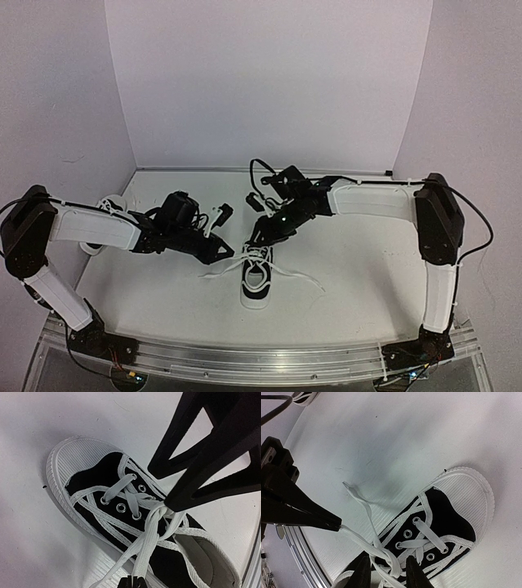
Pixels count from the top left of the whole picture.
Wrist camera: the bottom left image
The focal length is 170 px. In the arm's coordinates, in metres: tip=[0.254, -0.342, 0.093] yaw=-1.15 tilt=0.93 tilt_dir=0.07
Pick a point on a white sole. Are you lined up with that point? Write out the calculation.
White sole: at (70, 466)
Where the gripper would land if lowered vertically: (100, 574)
Error right in the picture: about -0.045 m
Error up in the picture: about 0.097 m
Picture right, in the arm's axes = (cos(yaw), sin(yaw)) = (cos(-1.15), sin(-1.15)) = (0.408, -0.913)
Picture up, in the arm's axes = (-sin(yaw), cos(yaw)) = (0.913, 0.408)
Move = error right * picture right + error up * picture up = -0.045 * (0.408, -0.913) + 0.097 * (0.913, 0.408) = (0.070, 0.081) m
New position = tip + move = (0.254, -0.342) + (0.070, 0.081) = (0.324, -0.261) m
Distance to move = sqrt(0.070^2 + 0.081^2) = 0.107 m
Lined up (within 0.02 m)? 0.107 >= 0.02, so no
